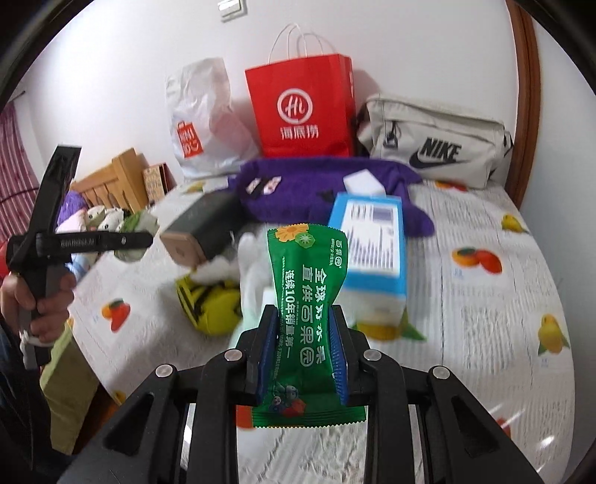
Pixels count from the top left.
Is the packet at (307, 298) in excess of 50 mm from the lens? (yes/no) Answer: yes
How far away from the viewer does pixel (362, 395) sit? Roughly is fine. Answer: 62 mm
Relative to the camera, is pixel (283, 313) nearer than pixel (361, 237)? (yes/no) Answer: yes
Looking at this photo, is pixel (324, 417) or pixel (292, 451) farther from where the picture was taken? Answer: pixel (292, 451)
